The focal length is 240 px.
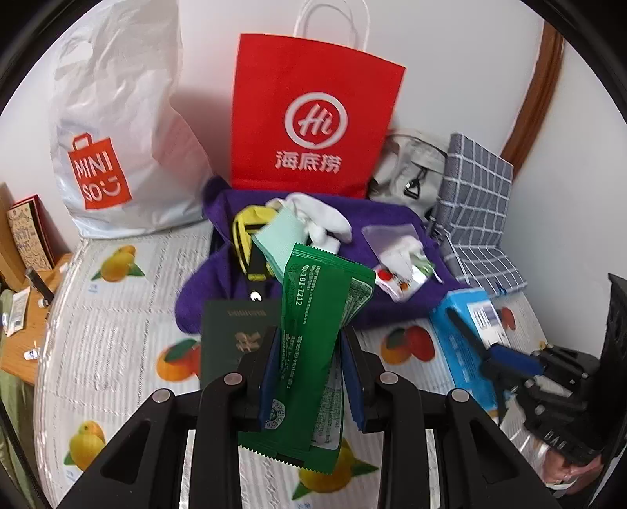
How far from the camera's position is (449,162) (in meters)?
0.327

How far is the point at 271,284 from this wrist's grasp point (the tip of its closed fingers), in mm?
148

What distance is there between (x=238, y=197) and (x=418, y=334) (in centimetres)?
31.8

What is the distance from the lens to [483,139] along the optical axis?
1.456 ft

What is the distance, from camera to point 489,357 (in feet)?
0.505

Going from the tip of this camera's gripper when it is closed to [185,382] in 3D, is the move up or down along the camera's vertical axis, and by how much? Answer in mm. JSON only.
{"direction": "down", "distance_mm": 73}

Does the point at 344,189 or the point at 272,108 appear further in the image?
the point at 344,189

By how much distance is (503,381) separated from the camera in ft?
0.414

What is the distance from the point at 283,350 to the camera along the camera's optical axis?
0.367 feet

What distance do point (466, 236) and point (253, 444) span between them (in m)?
0.499

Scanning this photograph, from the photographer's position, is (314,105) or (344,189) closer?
(314,105)

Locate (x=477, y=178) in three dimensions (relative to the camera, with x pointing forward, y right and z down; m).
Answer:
(0.336, 0.306, -0.172)

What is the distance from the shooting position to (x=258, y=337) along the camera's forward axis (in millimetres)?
179

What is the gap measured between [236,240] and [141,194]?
13.8cm

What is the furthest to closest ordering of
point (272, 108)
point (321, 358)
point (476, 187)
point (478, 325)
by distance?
point (476, 187) > point (272, 108) > point (478, 325) > point (321, 358)

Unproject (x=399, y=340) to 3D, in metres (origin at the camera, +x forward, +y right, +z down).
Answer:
(0.273, 0.110, 0.084)

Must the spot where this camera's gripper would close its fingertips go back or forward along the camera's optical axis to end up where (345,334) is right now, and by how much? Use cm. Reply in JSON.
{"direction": "back", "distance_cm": 1.9}

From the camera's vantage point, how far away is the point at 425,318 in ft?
0.991

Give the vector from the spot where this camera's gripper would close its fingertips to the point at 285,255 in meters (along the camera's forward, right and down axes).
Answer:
(0.129, -0.025, -0.052)

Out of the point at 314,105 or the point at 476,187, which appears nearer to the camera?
the point at 314,105

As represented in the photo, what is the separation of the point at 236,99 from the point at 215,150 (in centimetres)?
16.2

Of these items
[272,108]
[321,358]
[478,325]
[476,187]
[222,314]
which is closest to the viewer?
[321,358]

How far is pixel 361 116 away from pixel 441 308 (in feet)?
0.925

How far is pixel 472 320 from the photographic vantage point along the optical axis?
0.785 feet

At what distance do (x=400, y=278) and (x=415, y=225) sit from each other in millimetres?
127

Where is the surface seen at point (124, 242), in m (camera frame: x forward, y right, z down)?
(0.275, -0.271, -0.044)

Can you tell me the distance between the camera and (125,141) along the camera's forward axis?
164mm
